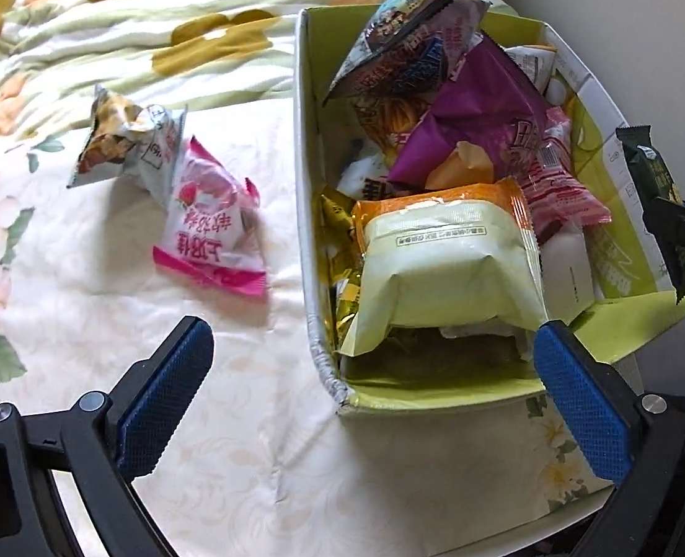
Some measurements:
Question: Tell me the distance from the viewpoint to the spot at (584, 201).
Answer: About 0.265 meters.

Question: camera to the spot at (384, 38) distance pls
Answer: About 0.224 meters.

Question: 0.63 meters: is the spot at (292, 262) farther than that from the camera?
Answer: No.

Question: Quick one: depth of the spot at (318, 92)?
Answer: About 0.329 meters.

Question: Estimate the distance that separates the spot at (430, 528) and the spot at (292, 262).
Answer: About 0.245 meters.

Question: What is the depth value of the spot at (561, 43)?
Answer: About 0.277 meters.

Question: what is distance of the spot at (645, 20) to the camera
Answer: About 0.535 meters.

